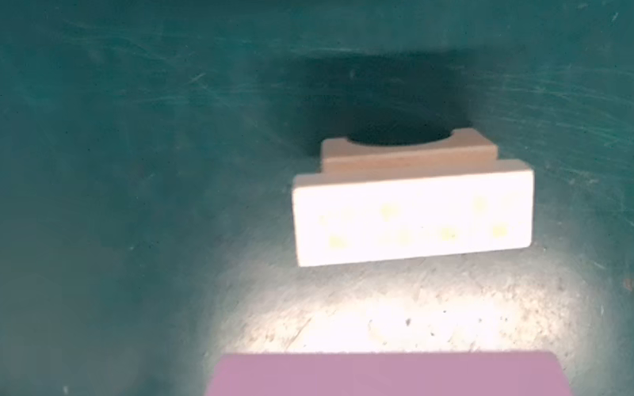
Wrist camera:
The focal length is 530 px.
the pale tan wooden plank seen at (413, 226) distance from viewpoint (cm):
16.0
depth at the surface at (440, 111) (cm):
19.6
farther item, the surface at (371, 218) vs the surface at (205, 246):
surface at (205, 246)
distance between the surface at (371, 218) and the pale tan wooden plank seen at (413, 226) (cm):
1.3
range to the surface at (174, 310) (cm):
22.3
